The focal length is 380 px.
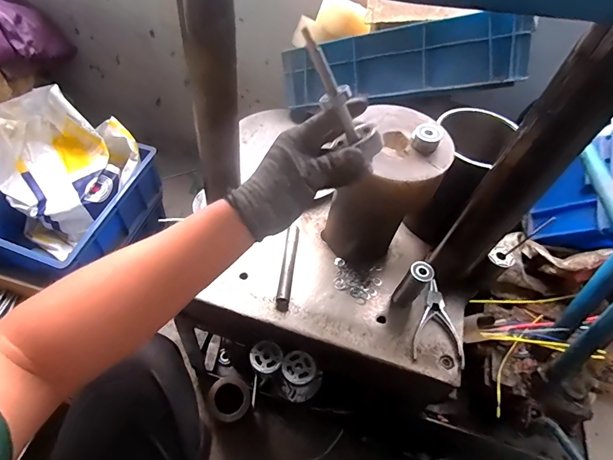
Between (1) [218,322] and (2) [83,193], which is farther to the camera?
(2) [83,193]

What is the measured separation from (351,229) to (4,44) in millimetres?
991

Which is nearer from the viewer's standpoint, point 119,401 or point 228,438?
point 119,401

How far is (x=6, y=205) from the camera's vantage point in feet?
2.827

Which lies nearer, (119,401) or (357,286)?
(119,401)

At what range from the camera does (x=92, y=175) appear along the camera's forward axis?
2.977 ft

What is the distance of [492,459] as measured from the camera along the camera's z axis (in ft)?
2.726

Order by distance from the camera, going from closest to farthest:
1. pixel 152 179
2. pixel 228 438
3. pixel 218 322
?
pixel 218 322, pixel 228 438, pixel 152 179

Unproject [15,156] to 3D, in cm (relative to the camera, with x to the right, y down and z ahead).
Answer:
(-70.2, -17.8, 85.1)

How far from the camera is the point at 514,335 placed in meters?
0.675

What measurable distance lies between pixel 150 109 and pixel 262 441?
1107mm

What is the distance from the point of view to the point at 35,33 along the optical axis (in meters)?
0.962

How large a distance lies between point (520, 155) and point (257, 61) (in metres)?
0.864

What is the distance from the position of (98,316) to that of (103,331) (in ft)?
0.068

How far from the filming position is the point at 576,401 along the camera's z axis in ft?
2.160

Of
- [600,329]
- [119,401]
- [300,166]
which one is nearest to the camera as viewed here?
[300,166]

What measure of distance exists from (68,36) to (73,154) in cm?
49.5

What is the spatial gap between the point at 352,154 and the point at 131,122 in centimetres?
120.3

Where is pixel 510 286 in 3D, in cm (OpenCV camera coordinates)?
(37.2, 10.5, 76.6)

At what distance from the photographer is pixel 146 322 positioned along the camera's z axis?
1.201 ft

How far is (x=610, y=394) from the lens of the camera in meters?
1.002

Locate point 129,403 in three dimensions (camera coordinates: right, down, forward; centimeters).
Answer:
(-22.0, 21.5, 45.3)

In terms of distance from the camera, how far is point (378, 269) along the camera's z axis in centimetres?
65.7
